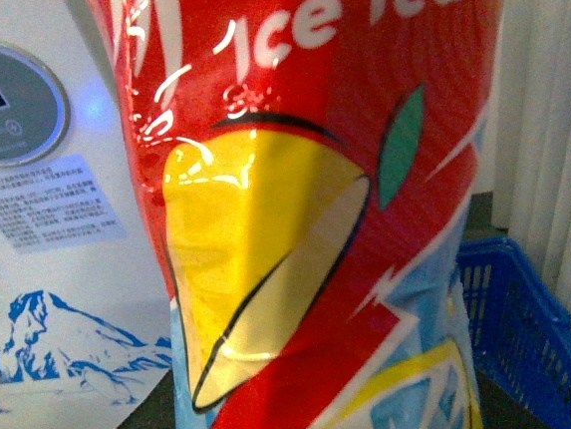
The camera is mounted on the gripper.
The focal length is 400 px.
From where the picture was taken, the spot at pixel (291, 381) is about 60 millimetres away.
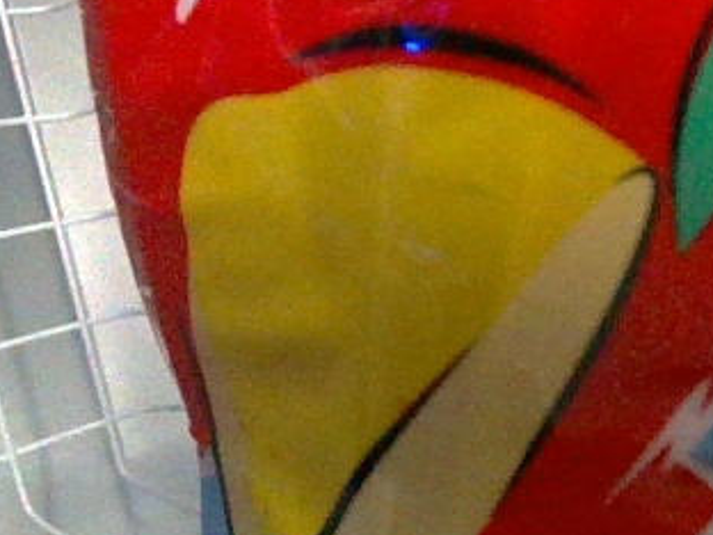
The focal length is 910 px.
From where the picture was taken, the spot at pixel (394, 158) is about 58 millimetres away.
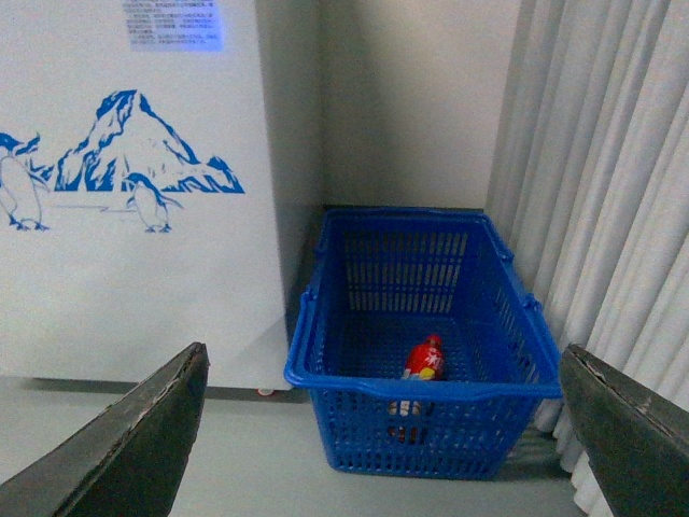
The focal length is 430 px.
From where the picture was taken, the spot at pixel (32, 185) is about 524 millimetres away.
